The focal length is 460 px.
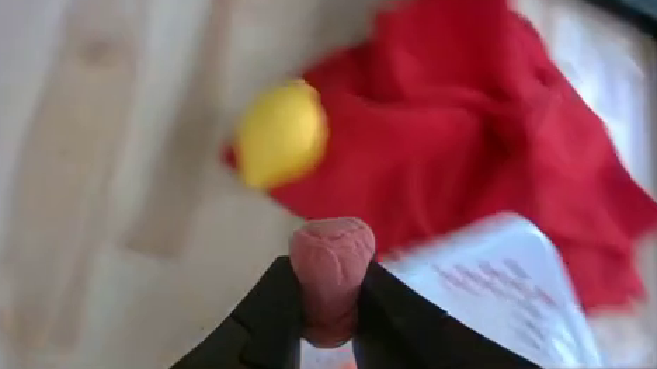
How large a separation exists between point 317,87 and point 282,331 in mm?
213

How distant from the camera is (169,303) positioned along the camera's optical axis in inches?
8.64

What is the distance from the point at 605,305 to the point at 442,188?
6.19 inches

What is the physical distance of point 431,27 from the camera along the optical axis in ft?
0.90

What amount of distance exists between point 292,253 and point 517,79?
24.4 centimetres

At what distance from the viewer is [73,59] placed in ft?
0.73

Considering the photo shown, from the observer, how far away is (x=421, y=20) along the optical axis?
0.896 feet

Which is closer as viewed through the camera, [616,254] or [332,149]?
[332,149]

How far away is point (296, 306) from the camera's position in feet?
0.28

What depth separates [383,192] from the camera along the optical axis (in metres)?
0.28

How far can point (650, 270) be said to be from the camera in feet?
1.30

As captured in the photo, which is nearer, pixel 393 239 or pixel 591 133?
pixel 393 239

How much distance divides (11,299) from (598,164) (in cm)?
39.2

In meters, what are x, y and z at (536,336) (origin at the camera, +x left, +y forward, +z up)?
(-0.106, 0.239, -0.078)

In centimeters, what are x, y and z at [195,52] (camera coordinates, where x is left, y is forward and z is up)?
(7.5, 25.3, 7.4)

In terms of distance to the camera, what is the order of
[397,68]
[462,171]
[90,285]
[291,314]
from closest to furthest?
[291,314]
[90,285]
[397,68]
[462,171]

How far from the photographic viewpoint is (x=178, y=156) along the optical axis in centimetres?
23.7

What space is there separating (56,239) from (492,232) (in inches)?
7.83

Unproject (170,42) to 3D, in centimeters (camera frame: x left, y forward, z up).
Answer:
(8.7, 24.7, 7.8)

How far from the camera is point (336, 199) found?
0.887ft

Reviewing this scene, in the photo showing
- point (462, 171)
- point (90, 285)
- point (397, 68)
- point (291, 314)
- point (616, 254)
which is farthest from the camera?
point (616, 254)

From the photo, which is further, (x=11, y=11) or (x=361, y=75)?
(x=361, y=75)

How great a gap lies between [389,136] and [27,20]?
0.20 m
